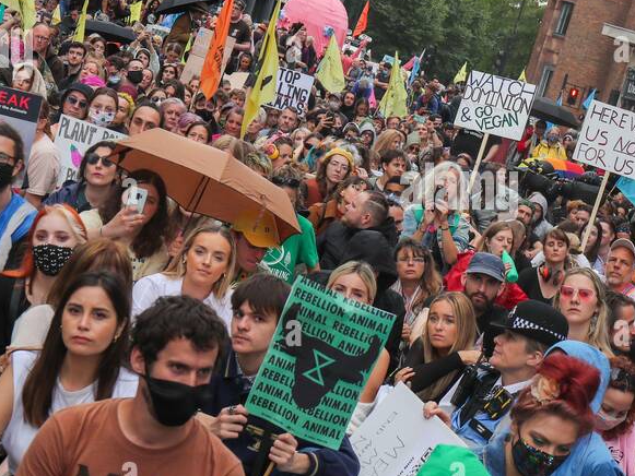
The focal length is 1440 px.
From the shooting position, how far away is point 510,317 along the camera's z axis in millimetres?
7339

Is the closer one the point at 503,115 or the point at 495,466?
the point at 495,466

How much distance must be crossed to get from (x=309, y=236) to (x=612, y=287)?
2.29 metres

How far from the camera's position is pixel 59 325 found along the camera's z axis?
17.8 feet

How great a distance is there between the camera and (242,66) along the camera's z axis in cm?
2236

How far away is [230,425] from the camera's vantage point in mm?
5502

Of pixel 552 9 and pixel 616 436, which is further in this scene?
pixel 552 9

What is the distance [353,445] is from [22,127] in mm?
3806

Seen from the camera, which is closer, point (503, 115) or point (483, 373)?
point (483, 373)

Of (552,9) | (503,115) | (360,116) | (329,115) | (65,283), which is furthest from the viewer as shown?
(552,9)

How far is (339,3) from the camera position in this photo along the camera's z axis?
36.0 metres

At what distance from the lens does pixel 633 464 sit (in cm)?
671

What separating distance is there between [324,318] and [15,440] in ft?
4.11

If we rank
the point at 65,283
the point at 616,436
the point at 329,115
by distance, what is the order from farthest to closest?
the point at 329,115, the point at 616,436, the point at 65,283

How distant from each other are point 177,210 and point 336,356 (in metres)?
2.75

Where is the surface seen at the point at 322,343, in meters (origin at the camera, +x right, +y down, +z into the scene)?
(0.02, 0.42, 5.68)

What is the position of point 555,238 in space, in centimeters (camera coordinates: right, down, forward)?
(173, 0, 1032)

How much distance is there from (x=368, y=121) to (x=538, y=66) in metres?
47.2

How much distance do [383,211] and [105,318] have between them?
192 inches

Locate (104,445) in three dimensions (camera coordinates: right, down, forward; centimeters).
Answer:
(-64, 63, 443)

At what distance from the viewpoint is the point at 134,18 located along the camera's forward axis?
2818 cm

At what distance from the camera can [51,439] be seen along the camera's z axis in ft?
14.5

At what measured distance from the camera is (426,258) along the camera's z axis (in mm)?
9669
